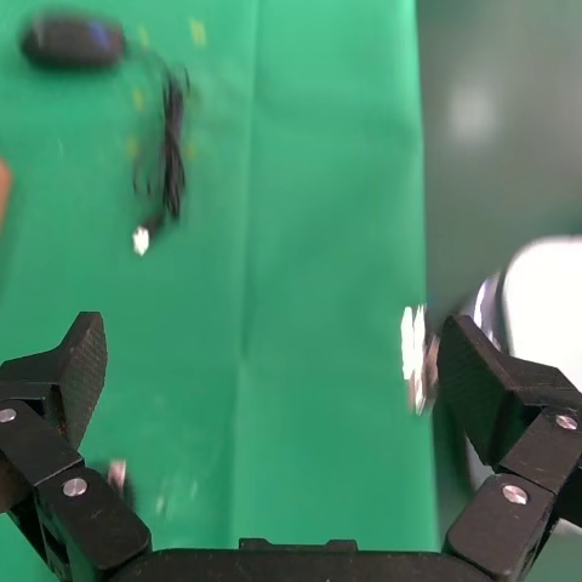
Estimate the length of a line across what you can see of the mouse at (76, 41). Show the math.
Real size: about 9.7 cm
Opposite edges: (22, 41), (125, 41)
Size in pixels = 125 - 22 = 103 px
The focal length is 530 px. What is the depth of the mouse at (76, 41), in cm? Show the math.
Depth = focal length * real size / size in pixels = 530 * 9.7 / 103 = 49.9 cm
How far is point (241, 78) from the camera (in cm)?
49.6
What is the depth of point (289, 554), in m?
0.071
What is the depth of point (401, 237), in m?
0.440
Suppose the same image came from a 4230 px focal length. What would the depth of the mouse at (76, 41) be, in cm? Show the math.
Depth = focal length * real size / size in pixels = 4230 * 9.7 / 103 = 398.4 cm
